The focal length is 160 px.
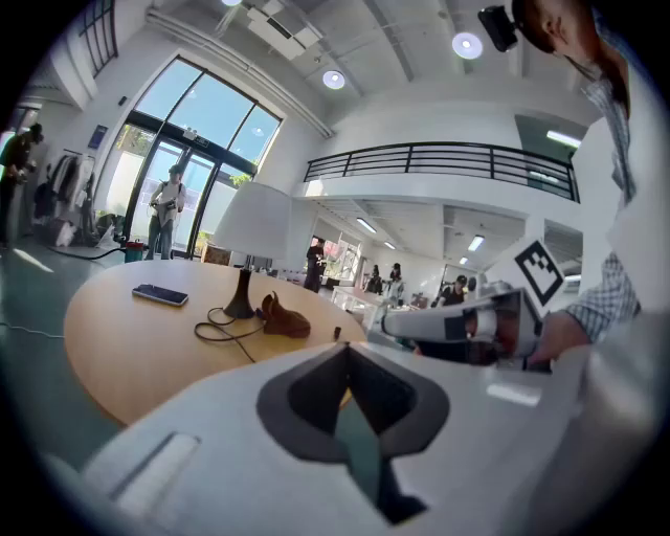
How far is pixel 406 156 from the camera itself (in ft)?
8.336

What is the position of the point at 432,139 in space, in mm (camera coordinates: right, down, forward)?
(1766, -2462, 2280)

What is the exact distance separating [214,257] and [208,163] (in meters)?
2.048

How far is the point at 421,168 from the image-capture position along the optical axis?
7.896 feet

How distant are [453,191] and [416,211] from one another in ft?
3.984

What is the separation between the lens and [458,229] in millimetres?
3094

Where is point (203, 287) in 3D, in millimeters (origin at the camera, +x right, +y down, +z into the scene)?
(-475, 70, 441)

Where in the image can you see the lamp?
(249,241)

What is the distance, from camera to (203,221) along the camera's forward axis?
2738mm

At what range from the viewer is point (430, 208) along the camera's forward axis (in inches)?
110.26

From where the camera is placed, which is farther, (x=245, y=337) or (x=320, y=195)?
(x=320, y=195)

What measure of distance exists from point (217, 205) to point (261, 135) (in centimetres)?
209.4

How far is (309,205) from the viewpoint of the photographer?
4.575 m

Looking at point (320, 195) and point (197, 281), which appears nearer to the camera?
point (197, 281)

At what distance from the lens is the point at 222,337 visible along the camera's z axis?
270mm

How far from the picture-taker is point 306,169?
406.9cm

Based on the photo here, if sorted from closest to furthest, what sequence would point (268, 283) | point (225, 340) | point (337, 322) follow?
point (225, 340)
point (337, 322)
point (268, 283)

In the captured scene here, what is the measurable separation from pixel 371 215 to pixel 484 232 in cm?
273.2
